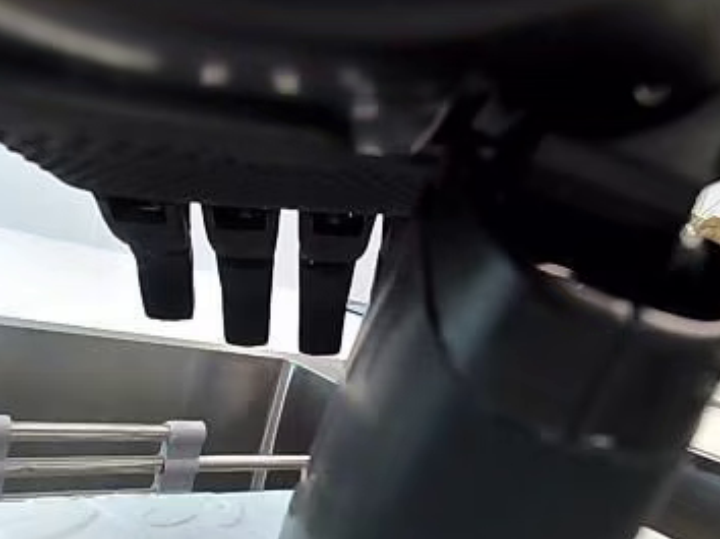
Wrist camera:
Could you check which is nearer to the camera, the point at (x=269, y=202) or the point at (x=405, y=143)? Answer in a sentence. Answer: It's the point at (x=405, y=143).
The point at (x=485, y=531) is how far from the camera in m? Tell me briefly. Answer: Depth: 0.060 meters.
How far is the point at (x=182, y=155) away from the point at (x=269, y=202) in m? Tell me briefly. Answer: Estimated: 0.021 meters.
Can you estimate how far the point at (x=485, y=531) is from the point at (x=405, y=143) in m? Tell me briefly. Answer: Just about 0.040 meters.
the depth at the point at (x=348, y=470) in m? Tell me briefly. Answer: Close to 0.066 meters.
